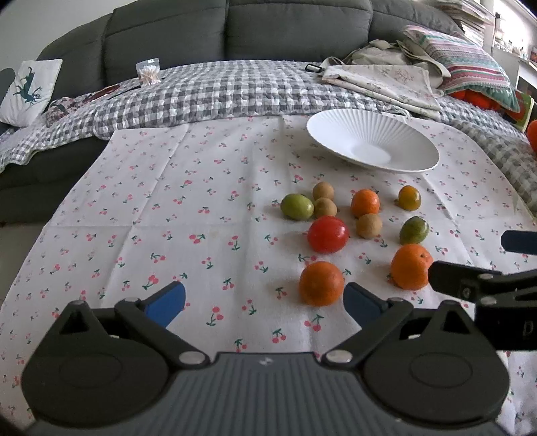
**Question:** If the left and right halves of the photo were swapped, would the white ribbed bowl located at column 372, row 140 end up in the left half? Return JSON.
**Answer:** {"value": "yes"}

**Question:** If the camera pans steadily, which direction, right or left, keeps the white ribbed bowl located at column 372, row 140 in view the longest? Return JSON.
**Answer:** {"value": "right"}

